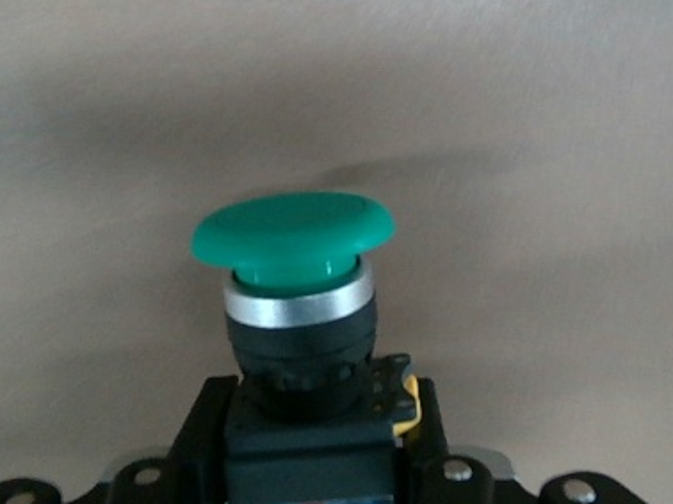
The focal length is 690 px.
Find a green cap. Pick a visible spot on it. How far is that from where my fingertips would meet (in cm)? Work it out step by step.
Where the fingertips would meet: at (318, 414), depth ≈ 16.4 cm
Green cap: at (291, 244), depth ≈ 12.1 cm
Forward = object depth - fingertip depth = 12.1 - 16.4 = -4.3 cm
Right of the fingertips ≈ -0.2 cm
Down from the fingertips ≈ -4.5 cm
Total distance = √(forward² + right² + down²) = √((-4.3)² + (-0.2)² + (-4.5)²) = 6.2 cm
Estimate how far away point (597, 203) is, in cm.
16.7
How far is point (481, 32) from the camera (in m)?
0.159
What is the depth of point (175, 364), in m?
0.176
